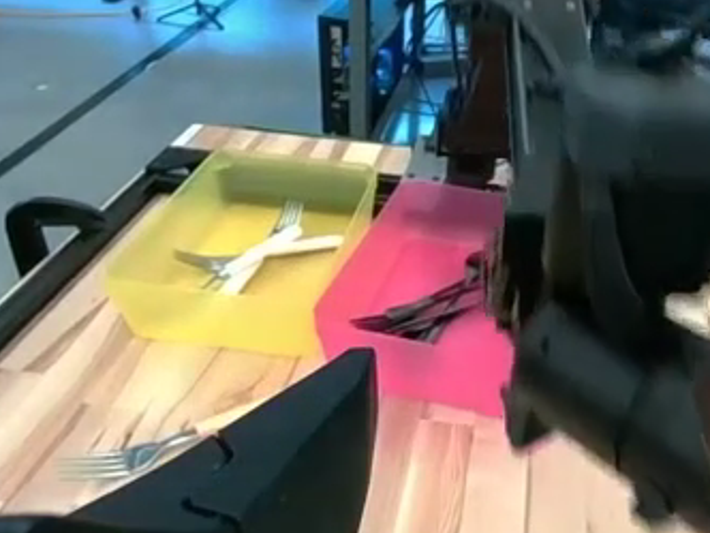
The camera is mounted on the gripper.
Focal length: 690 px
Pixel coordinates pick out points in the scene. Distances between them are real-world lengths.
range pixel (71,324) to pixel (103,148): 224.5 centimeters.
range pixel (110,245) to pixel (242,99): 249.9 centimeters.
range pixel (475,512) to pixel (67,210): 50.9 centimeters.
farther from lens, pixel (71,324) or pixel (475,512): Pixel (71,324).
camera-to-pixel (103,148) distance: 275.0 centimeters.
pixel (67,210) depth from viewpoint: 75.0 centimeters.
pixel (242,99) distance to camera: 314.5 centimeters.
